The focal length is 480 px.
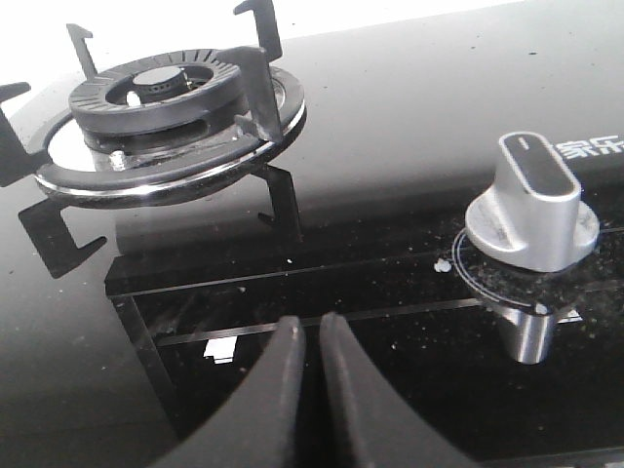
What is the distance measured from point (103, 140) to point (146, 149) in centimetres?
2.9

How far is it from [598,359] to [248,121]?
0.664 feet

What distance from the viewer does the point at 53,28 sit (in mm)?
569

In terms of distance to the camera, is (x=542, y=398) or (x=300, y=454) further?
(x=542, y=398)

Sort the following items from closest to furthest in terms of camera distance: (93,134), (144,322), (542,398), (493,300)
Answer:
(542,398)
(493,300)
(144,322)
(93,134)

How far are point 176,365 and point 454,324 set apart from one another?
0.315 feet

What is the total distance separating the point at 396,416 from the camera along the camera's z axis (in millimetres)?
65

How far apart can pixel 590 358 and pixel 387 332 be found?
6.0cm

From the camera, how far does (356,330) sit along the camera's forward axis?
0.548 ft

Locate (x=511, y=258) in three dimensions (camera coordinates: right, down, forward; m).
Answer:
(0.070, 0.016, 0.171)

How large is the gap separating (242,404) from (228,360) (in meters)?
0.101

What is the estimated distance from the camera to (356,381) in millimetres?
74

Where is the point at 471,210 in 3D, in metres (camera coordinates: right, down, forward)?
(0.062, -0.002, 0.189)

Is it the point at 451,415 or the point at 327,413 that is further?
the point at 451,415

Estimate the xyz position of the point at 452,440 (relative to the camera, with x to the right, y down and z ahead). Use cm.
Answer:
(3.8, 6.1, 13.1)

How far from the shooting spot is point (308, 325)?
0.561 feet

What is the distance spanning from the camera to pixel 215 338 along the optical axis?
17.4 cm

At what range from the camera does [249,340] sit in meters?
0.171

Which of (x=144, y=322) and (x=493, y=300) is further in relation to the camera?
(x=144, y=322)

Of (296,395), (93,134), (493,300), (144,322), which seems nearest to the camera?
(296,395)

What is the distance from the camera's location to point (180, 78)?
316 millimetres

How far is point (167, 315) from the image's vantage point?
188mm

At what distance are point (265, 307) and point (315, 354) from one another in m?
0.080
